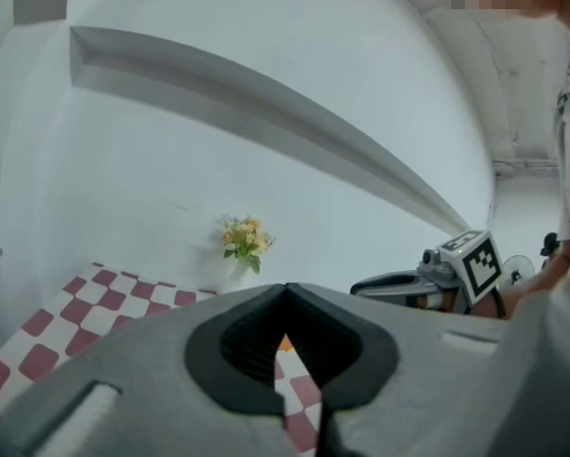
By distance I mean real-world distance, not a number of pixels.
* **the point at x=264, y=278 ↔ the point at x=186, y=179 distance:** 18.8 inches
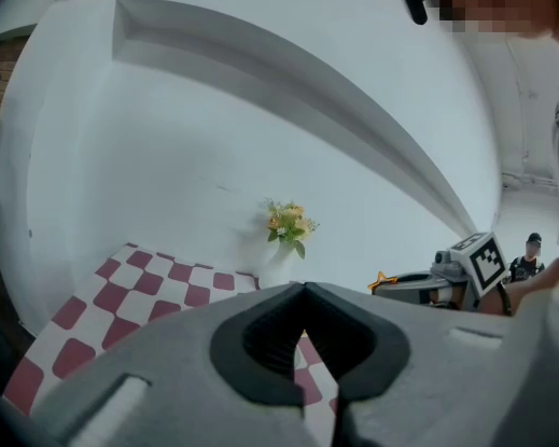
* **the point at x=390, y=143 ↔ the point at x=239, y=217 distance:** 28.7 inches
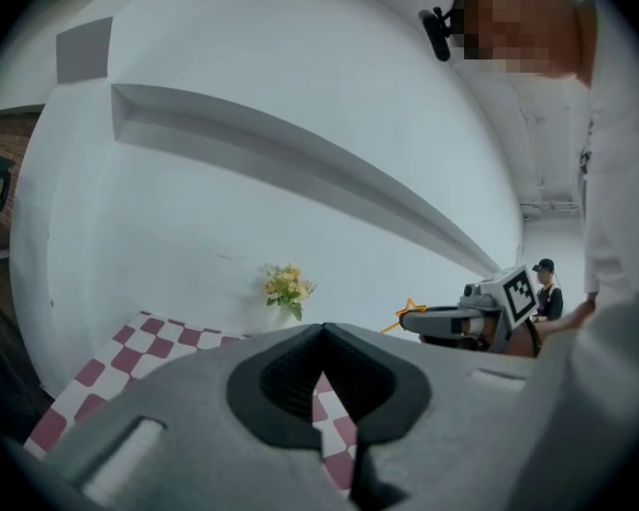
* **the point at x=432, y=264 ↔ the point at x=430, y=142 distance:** 29.0 inches
